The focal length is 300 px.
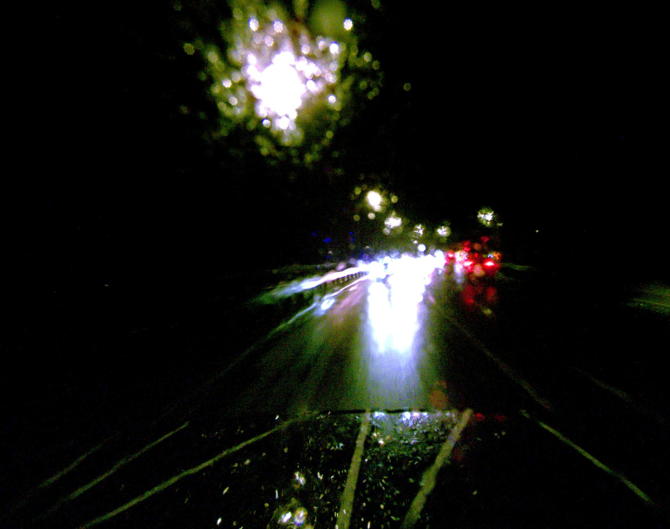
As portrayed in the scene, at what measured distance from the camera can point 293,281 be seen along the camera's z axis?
17.9 meters

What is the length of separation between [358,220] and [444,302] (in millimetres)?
28306

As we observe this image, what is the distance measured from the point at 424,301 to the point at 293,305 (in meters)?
4.43

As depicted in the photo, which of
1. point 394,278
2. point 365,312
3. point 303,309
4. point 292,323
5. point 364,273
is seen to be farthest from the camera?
point 364,273

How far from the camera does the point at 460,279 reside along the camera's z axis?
18.0 m

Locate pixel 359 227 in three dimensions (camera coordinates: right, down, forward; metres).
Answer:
(3.03, -4.63, 37.24)

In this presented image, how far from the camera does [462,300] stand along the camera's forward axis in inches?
400

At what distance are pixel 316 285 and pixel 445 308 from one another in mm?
5192

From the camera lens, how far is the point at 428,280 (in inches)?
720

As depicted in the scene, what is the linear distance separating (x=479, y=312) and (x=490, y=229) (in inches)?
2583

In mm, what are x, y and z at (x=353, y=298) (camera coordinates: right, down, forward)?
(748, 1346, 12109)

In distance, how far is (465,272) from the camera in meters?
15.8

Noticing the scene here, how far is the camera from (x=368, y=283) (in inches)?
719

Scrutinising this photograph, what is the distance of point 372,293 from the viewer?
528 inches

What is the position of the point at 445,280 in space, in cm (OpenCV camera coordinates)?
(680, 99, 1790)

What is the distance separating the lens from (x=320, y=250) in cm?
3674

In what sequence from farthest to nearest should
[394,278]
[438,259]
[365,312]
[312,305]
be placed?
[438,259] → [394,278] → [312,305] → [365,312]

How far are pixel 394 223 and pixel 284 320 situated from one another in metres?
55.4

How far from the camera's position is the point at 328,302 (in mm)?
11106

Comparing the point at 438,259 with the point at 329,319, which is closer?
the point at 329,319

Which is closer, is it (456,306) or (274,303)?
(274,303)

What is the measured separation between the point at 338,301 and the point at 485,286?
8726mm

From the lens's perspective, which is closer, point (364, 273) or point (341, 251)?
point (364, 273)
